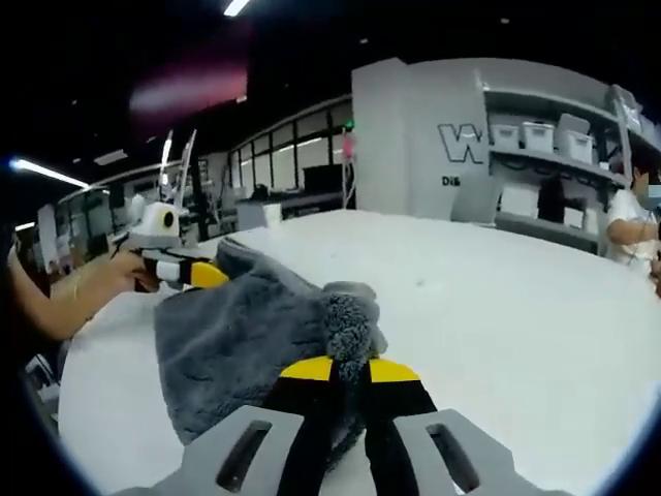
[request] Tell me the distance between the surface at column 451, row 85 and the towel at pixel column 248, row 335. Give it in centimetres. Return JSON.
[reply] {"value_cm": 291.9}
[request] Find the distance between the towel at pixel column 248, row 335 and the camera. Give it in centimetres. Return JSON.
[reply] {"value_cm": 14.6}
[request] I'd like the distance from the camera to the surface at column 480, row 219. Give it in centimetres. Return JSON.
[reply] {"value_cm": 133.3}
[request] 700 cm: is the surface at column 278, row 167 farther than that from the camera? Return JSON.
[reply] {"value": false}
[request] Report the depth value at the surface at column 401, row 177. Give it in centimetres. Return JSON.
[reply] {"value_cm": 237.1}
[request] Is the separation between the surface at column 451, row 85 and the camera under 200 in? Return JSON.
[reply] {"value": true}
